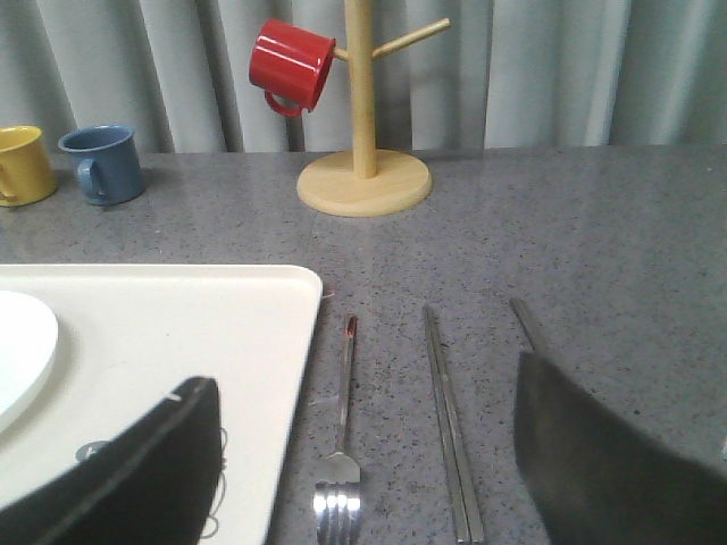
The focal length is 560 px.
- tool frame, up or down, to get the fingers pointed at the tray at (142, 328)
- It's down in the gripper's frame.
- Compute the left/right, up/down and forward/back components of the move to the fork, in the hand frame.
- It needs 0.016m left, 0.154m down and 0.138m forward.
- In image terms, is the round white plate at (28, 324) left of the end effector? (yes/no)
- Yes.
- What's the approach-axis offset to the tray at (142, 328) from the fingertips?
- Still 0.281m.
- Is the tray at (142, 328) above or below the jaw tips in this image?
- The tray at (142, 328) appears above the jaw tips in the image.
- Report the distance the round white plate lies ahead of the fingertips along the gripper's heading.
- 0.275m more.
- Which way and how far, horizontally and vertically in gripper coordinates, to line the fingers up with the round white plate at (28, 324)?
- Move 0.250m left and 0.121m down.
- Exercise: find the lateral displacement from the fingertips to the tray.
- Estimate: 0.170m left.
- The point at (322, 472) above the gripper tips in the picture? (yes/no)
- No.
